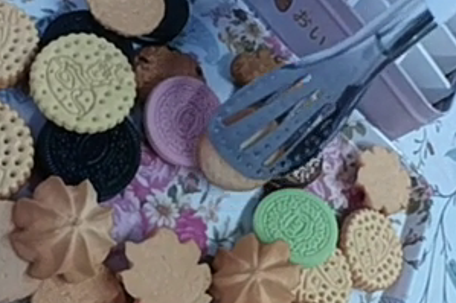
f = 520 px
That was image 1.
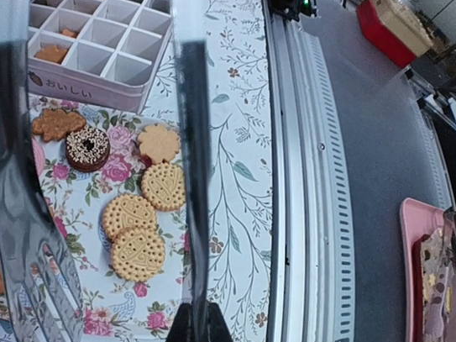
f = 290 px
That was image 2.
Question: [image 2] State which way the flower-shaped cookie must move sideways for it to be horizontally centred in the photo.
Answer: right

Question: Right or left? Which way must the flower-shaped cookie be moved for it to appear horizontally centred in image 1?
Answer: right

